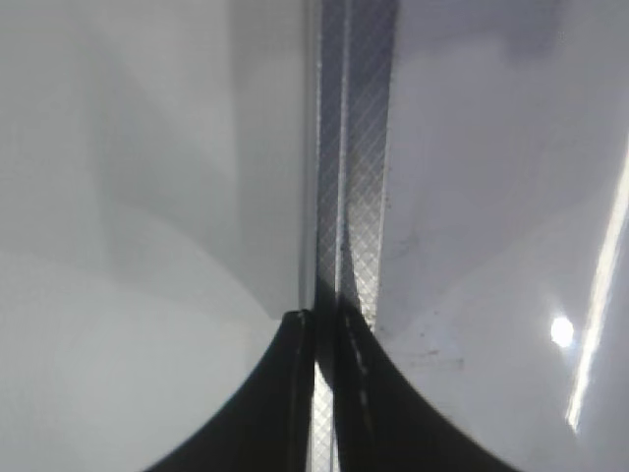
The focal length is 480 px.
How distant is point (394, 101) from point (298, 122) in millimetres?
23

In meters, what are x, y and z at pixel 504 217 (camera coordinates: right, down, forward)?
(0.049, -0.001, 0.126)

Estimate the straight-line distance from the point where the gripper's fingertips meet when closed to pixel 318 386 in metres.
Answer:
0.019

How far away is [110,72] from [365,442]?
0.294ft

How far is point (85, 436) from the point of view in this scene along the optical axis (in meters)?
0.141

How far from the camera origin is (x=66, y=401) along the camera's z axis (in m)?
0.135

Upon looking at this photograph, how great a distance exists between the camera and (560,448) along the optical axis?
6.16 inches

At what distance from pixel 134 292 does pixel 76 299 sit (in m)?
0.014

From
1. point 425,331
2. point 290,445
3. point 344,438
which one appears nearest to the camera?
point 290,445

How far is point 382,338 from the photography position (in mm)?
133

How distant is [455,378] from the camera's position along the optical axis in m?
0.142

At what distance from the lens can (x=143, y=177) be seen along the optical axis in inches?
4.54

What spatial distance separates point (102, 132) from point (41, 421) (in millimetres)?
85

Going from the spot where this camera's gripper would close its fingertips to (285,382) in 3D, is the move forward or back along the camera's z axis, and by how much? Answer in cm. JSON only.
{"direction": "back", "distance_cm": 3.6}

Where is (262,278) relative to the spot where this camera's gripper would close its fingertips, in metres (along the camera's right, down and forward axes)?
(-0.017, -0.019, 0.011)

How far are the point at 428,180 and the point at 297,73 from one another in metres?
0.041

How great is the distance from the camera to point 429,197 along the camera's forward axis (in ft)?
0.398

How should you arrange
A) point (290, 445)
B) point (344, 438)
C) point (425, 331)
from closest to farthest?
point (290, 445) < point (344, 438) < point (425, 331)

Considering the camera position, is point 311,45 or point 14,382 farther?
point 14,382

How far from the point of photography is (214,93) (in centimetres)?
11.1

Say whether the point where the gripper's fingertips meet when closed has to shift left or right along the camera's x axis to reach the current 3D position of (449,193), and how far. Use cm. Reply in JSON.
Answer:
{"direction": "right", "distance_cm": 3.1}

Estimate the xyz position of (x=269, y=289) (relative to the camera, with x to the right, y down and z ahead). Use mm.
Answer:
(-12, 19, 132)

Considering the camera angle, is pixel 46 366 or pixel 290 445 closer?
pixel 290 445

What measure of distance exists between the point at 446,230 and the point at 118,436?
0.111 meters

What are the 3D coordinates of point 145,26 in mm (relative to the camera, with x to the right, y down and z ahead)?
(-36, -41, 103)

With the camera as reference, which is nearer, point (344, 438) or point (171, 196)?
point (344, 438)

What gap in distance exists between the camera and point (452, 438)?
0.069 m
